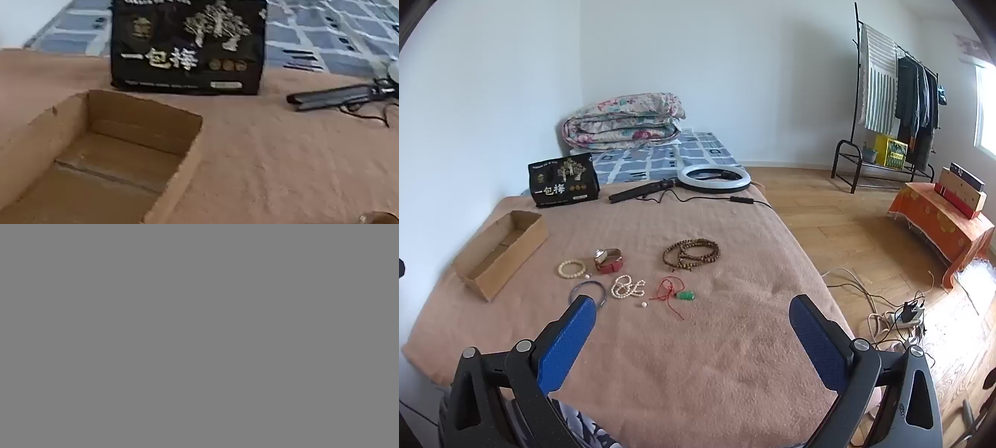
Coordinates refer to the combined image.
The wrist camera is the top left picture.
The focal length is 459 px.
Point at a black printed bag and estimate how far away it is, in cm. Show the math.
Location: (189, 51)
Opposite edges: (110, 39), (264, 46)
Size in the image = √((264 - 110)² + (46 - 39)²) = 154 px
Physical size ≈ 23.1 cm
Distance = focal length × physical size / size in the image = 459 × 23.1 / 154 = 68.9 cm
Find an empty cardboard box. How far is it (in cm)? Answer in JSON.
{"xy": [80, 196], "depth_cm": 48.1}
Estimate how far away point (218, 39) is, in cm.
66.0
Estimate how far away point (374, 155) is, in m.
0.58
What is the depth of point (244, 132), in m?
0.61
